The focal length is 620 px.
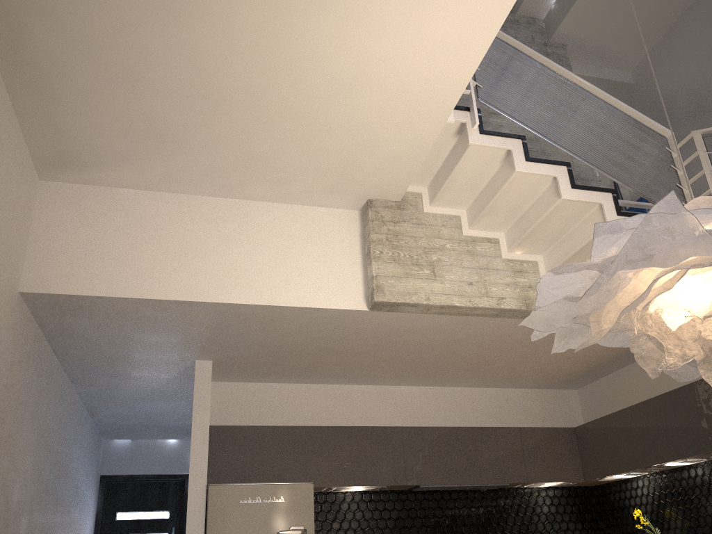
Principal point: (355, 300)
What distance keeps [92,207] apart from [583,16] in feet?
14.7

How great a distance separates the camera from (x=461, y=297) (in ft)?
14.4

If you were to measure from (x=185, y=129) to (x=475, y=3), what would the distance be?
1.82 m

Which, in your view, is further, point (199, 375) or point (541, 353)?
point (541, 353)

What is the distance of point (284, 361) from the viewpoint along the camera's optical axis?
5.33 meters

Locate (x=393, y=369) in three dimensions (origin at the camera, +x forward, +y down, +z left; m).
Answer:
(5.70, 0.64, -0.35)

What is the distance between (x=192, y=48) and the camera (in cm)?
316

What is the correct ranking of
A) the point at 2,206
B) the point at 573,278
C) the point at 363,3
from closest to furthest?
1. the point at 573,278
2. the point at 363,3
3. the point at 2,206

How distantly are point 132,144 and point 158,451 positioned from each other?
5236 mm

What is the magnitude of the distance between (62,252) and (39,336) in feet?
2.54

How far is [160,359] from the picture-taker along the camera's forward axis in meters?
5.11

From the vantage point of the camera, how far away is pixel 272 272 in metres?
4.29

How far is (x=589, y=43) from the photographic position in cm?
579

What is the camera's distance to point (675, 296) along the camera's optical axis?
1780 millimetres

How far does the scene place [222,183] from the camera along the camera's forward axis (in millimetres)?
4272

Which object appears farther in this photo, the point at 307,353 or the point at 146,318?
the point at 307,353

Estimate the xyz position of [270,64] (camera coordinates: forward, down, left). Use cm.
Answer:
(329, -126, 46)

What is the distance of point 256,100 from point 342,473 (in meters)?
3.27

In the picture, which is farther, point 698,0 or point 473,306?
point 698,0

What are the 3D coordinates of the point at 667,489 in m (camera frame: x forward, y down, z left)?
(5.36, 1.64, -2.71)

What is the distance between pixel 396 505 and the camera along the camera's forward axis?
5732 millimetres

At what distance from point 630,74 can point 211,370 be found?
497cm

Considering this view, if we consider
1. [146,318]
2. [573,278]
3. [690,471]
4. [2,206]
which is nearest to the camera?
[573,278]
